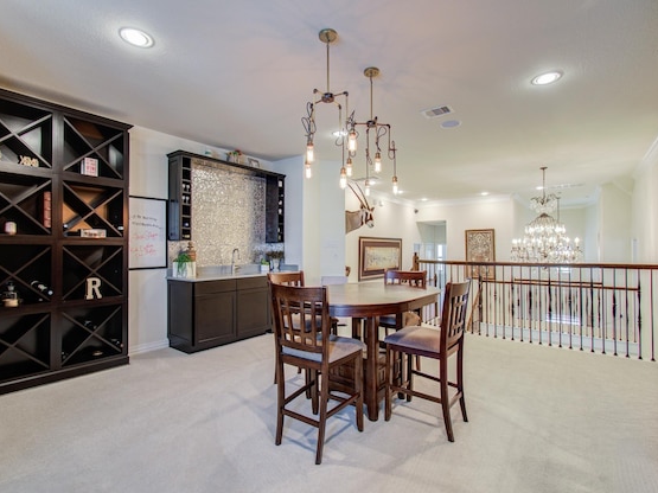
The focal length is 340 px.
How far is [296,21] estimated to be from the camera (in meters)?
2.05

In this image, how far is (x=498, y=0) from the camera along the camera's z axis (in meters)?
1.89

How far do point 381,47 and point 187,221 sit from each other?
9.62ft

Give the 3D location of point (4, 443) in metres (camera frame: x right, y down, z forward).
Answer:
(-2.02, 1.22, 2.05)

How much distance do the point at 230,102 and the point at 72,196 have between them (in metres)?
1.80

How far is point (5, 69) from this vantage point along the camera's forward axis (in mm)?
2536

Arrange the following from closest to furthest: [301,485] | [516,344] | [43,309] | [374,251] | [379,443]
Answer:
[301,485] → [379,443] → [43,309] → [516,344] → [374,251]

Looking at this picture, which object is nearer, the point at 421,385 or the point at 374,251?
the point at 421,385

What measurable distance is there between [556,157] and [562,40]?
3.28 m

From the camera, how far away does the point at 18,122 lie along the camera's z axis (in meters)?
3.05

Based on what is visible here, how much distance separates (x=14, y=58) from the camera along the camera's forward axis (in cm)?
240

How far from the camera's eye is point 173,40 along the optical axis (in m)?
2.21

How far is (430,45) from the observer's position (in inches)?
90.4

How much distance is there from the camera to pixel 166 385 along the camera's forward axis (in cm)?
296

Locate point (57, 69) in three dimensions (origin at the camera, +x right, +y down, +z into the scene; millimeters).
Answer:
(-2086, -1361, 2547)

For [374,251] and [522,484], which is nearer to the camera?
[522,484]

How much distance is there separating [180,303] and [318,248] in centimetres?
215

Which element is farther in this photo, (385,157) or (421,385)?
(385,157)

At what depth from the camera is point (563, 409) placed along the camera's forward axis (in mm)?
2604

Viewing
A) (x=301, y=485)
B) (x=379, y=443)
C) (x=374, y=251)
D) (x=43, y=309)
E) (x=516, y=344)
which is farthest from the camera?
(x=374, y=251)

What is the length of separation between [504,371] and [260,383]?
2.36 meters

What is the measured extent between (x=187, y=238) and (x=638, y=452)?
4.31m

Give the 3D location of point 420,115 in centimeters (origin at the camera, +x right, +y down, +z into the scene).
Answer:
(93, -133, 348)
